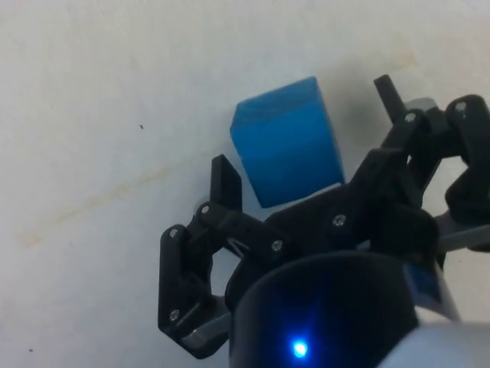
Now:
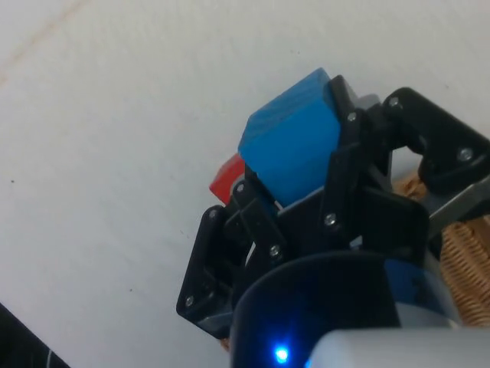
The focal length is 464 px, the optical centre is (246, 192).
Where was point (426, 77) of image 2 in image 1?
out of view
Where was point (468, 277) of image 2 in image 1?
out of view
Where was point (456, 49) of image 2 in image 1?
out of view
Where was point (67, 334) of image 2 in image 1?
out of view
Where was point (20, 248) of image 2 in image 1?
out of view
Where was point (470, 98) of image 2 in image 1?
out of view
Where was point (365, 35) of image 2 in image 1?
out of view
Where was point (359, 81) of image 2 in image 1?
out of view
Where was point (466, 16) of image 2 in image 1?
out of view
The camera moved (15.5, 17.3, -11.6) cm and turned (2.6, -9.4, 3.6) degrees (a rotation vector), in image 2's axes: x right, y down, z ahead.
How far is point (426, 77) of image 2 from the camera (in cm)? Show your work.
Match in image 1: out of view, so can't triangulate
Depth ~ 40.2 cm
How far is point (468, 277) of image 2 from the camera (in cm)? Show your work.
Match in image 1: out of view, so can't triangulate
Depth ~ 46.3 cm
